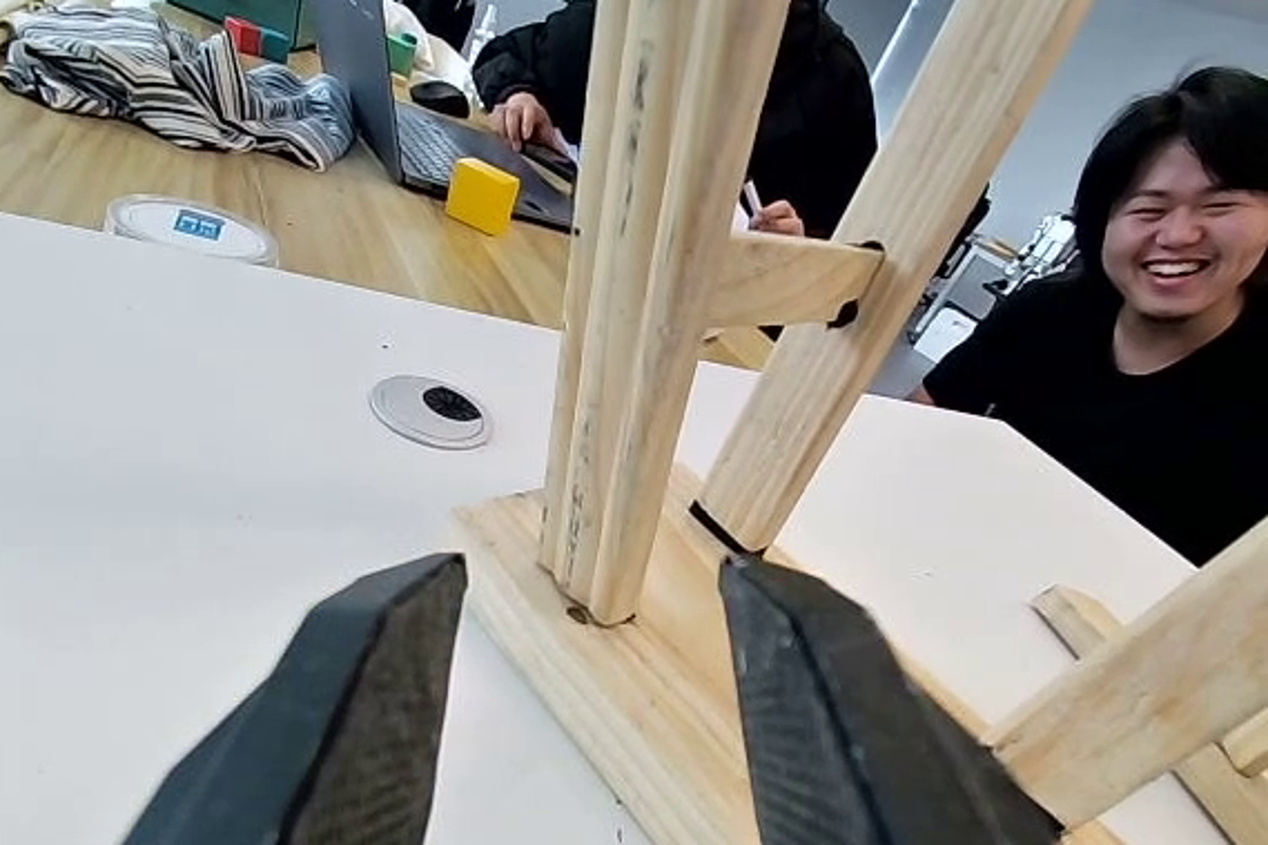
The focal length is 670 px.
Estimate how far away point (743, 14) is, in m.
0.127
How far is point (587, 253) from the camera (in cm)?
16.8
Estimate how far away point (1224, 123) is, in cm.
71.8
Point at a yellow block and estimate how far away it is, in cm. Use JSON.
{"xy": [482, 190], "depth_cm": 64.5}
